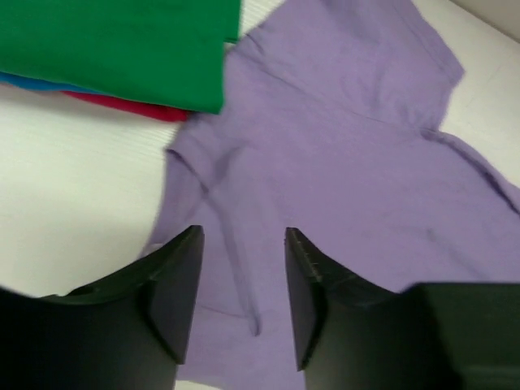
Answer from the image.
Question: What's the fingertip-to-target distance if the target is the cloth at x=349, y=146? Answer in centimetres. Number only.
Answer: 22.9

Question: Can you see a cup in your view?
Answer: No, there's no cup.

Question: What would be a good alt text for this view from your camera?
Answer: Dark gripper fingers over a wrinkled purple cloth on a pale surface, with folded green, blue and red fabric at the upper left.

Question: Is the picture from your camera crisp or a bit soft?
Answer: The picture is a bit soft and blurry, with little fine detail.

